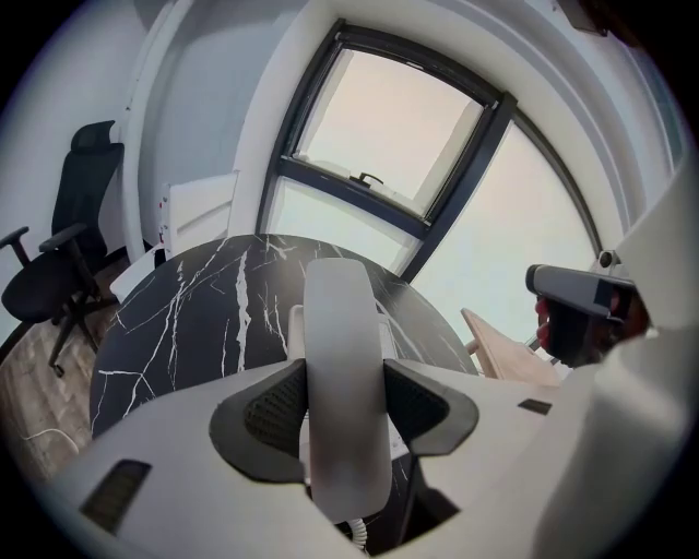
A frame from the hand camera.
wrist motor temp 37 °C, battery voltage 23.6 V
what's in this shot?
A wrist or hand-held gripper view of a round black table with white marble-like veins, with dark-framed windows behind it, a black office chair on the left and a hand holding a dark device on the right.

Checking: how far is the table near <197, 306> from the spot at <355, 354>? (Unit: inches) Format: JSON
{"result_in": 11.1}

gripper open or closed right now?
Looks open

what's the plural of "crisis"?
Crises

the table near <197, 306> vs the spot at <424, 280>, which is further away
Format: JSON
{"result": "spot at <424, 280>"}

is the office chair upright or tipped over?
Upright

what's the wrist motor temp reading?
37 °C

